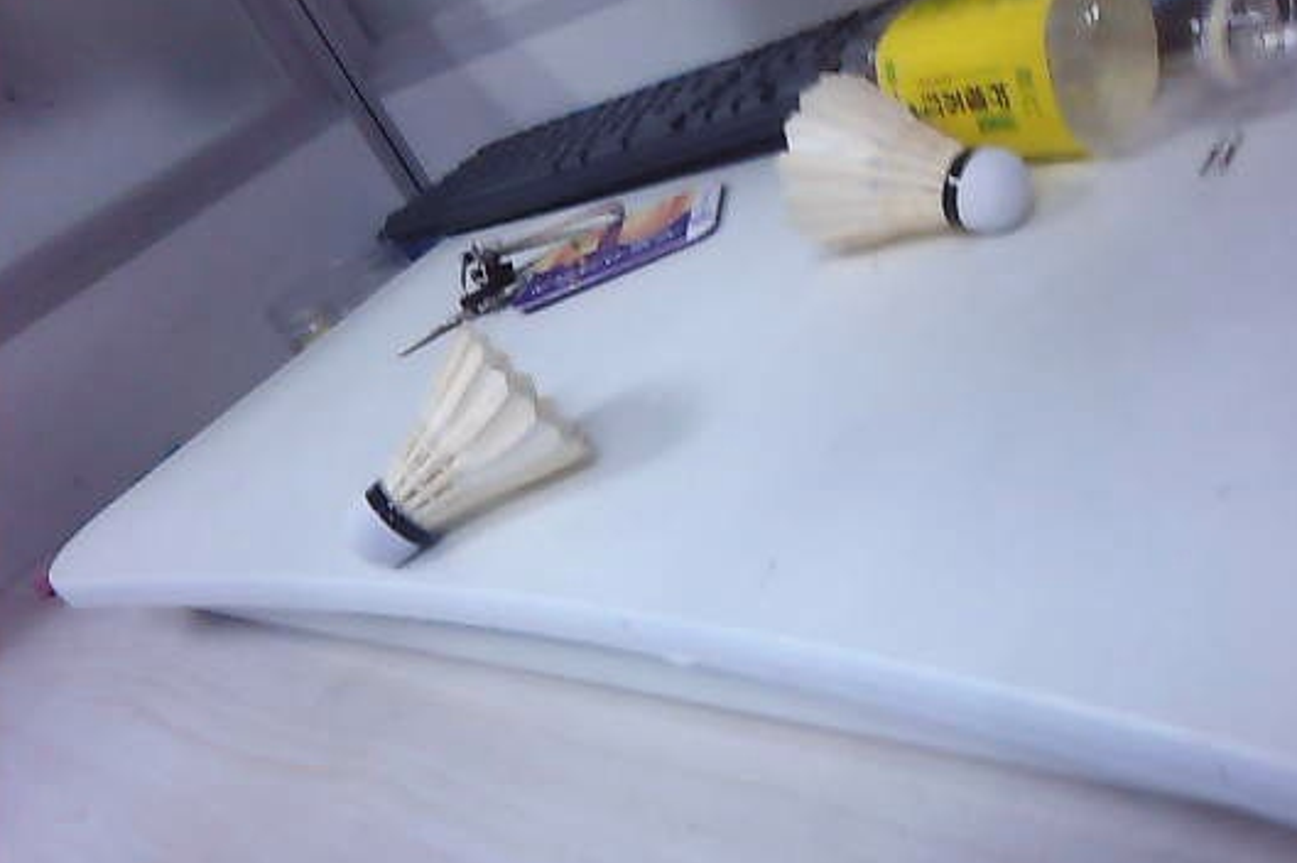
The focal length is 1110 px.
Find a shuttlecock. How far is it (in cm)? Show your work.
Position in the image: (871, 175)
Edges: (785, 132), (984, 232)
Size in pixels = sqrt((984 - 785)**2 + (232 - 132)**2) = 223 px
Actual size ~ 7.9 cm
Depth = focal length * actual size / size in pixels = 1110 * 7.9 / 223 = 39.3 cm
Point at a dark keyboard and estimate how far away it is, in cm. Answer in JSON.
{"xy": [702, 118], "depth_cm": 58.8}
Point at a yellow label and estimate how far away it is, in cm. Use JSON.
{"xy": [964, 57], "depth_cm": 39.7}
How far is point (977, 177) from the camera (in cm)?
37.3
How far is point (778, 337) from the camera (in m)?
0.40
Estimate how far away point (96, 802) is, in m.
0.47
